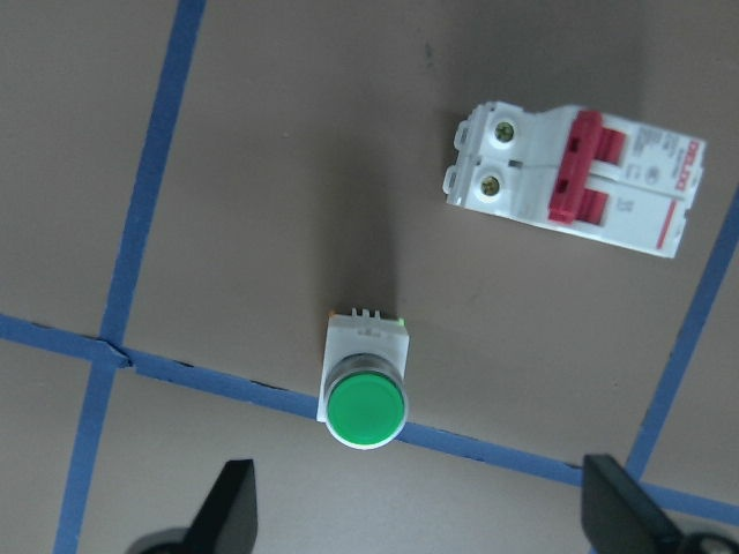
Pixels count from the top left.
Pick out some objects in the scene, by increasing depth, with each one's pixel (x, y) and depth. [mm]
- white circuit breaker: [597, 176], 153 mm
- green push button: [367, 409], 166 mm

